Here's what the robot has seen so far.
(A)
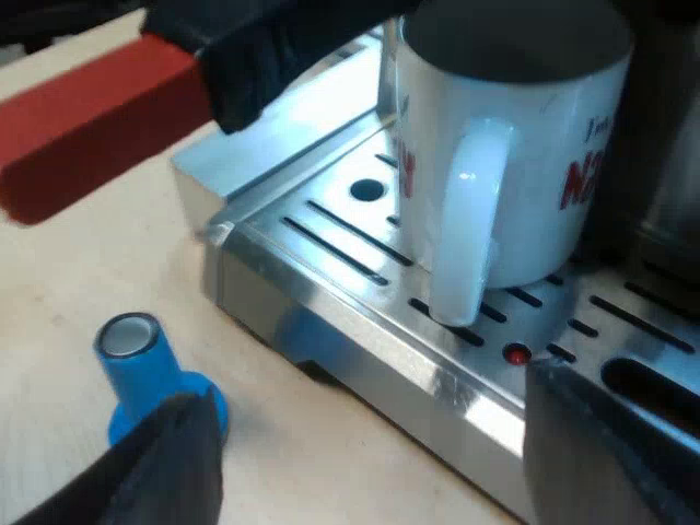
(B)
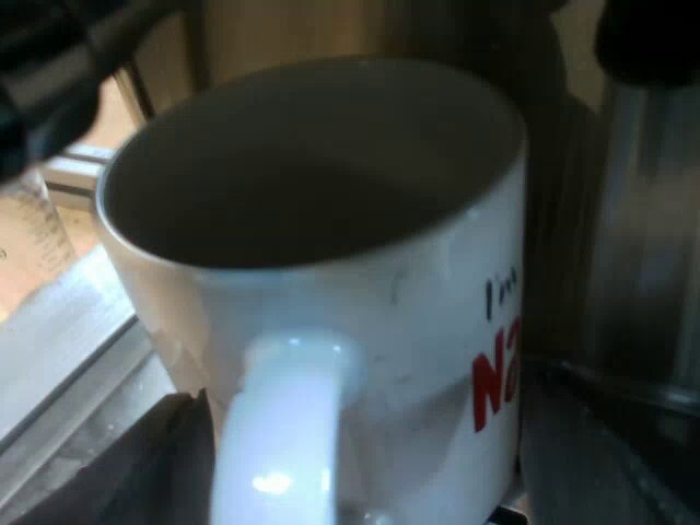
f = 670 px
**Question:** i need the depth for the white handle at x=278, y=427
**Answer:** approx. 0.089 meters

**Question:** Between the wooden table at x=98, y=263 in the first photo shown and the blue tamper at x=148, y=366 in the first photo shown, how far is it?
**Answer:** approx. 0.152 meters

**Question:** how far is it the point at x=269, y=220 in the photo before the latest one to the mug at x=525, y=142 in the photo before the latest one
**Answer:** approx. 0.134 meters

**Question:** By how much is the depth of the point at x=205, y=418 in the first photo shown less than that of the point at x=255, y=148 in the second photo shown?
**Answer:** 0.038 meters

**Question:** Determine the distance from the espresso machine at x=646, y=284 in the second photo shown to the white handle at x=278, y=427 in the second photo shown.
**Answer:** approx. 0.109 meters

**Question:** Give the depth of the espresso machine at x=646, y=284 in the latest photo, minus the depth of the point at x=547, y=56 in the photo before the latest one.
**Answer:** -0.063 meters

